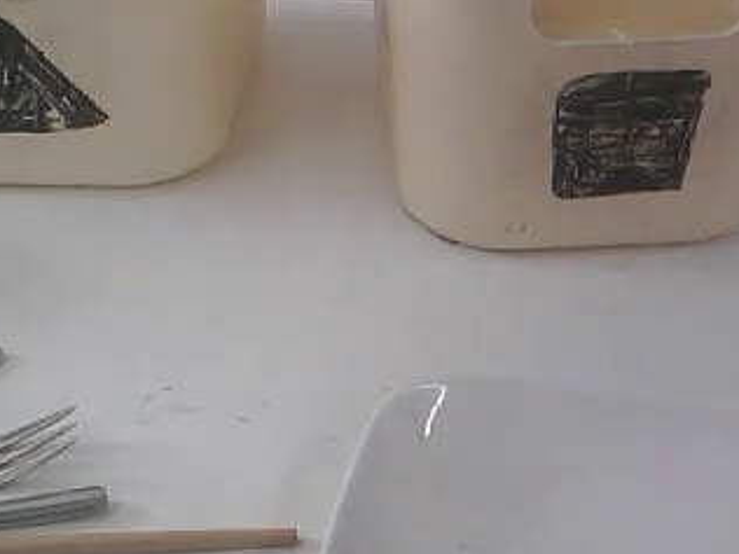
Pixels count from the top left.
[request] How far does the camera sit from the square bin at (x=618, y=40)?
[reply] 42.3 centimeters
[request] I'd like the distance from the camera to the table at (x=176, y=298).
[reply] 47.7 centimeters
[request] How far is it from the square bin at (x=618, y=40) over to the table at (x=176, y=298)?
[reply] 20.0 centimeters
